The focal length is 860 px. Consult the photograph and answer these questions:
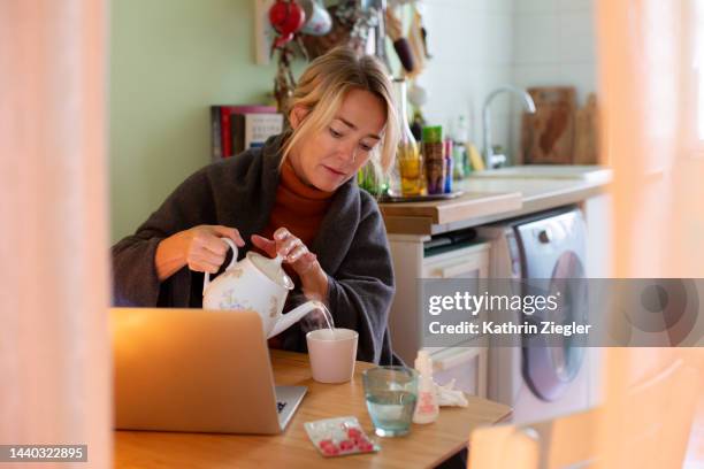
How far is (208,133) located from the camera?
2373mm

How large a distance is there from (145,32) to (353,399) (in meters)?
1.29

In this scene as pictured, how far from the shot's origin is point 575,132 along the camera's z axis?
12.8 ft

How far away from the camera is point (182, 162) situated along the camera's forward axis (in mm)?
2312

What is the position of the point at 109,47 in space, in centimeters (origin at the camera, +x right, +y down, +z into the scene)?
(-58, -45, 208)

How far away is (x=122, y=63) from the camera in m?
2.12

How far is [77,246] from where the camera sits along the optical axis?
0.78m

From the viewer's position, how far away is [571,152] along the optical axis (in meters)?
3.92

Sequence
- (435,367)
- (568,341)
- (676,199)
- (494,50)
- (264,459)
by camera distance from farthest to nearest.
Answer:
(494,50) → (568,341) → (435,367) → (264,459) → (676,199)

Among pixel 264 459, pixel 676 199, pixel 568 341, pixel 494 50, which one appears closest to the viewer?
pixel 676 199

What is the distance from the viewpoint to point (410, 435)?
1113 millimetres

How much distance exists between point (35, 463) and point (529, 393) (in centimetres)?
218

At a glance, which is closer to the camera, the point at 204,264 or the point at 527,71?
the point at 204,264

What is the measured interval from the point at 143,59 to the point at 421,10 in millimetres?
1398

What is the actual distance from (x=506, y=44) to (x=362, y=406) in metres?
3.19

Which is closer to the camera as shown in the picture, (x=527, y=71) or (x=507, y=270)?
(x=507, y=270)

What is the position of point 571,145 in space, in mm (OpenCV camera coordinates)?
(996, -405, 3920)

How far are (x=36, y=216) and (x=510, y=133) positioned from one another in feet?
11.6

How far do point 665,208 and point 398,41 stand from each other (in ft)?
7.52

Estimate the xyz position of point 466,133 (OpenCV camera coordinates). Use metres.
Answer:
(0.47, -0.41, 3.55)

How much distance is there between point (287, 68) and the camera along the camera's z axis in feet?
8.36

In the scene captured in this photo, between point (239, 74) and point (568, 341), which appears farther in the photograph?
point (568, 341)

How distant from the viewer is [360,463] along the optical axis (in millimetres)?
1027
